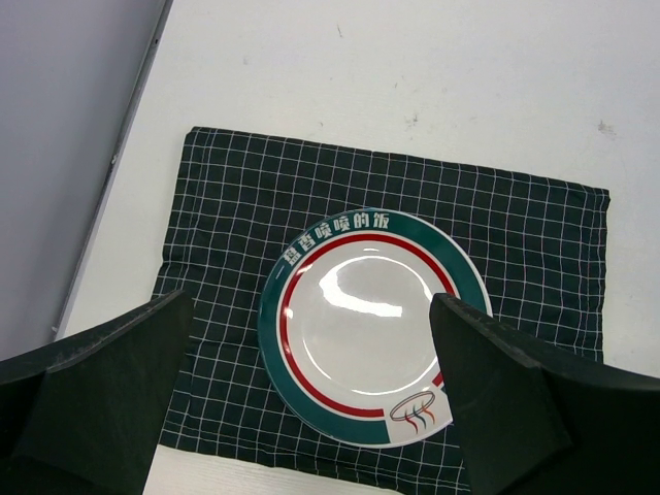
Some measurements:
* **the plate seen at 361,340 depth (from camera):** 14 inches.
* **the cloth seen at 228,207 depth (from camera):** 15 inches.
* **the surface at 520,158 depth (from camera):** 15 inches.
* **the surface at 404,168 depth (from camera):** 15 inches.
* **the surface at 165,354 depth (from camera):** 5 inches.
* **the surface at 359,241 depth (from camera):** 14 inches.
